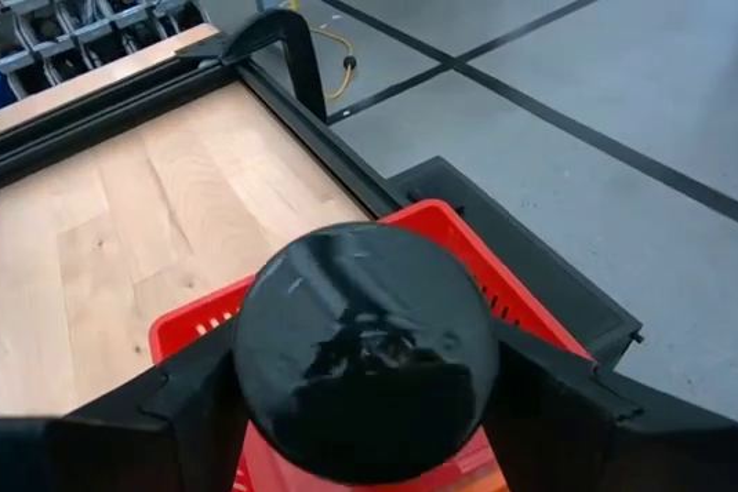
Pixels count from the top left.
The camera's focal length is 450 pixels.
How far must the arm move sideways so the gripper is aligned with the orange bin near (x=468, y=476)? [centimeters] About 3.8 centimeters right.
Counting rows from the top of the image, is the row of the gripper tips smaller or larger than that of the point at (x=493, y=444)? The row number is smaller for the gripper tips.
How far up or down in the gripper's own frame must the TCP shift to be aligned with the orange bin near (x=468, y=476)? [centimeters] It's 5.9 centimeters down.
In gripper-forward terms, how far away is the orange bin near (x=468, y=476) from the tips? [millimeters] 9 millimeters ahead.
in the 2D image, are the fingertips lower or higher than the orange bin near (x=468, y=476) In the 2D image, the fingertips appear higher than the orange bin near (x=468, y=476).
